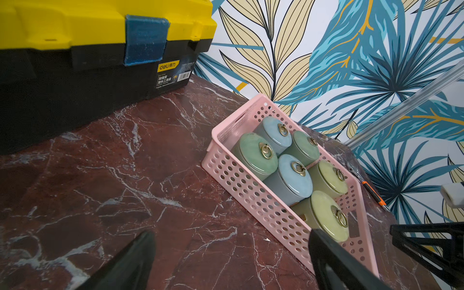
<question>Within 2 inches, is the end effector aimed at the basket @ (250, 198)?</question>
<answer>No</answer>
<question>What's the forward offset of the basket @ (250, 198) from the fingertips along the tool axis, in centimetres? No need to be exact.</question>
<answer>15</answer>
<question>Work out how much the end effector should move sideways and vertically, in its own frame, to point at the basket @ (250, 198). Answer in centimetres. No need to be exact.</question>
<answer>3 right, 12 down</answer>
